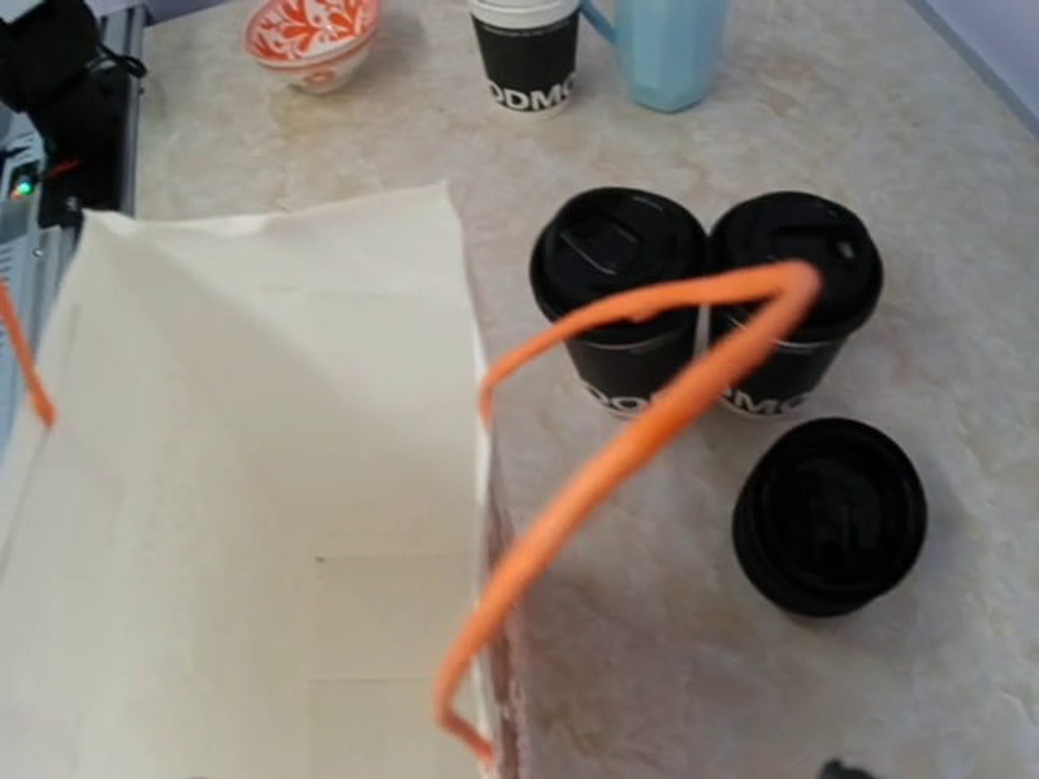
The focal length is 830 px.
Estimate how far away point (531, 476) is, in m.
0.464
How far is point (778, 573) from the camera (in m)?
0.371
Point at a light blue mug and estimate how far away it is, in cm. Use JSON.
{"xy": [666, 41], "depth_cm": 54.8}
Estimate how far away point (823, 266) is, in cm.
37.8
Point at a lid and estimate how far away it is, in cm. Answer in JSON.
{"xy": [832, 512], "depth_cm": 39.4}
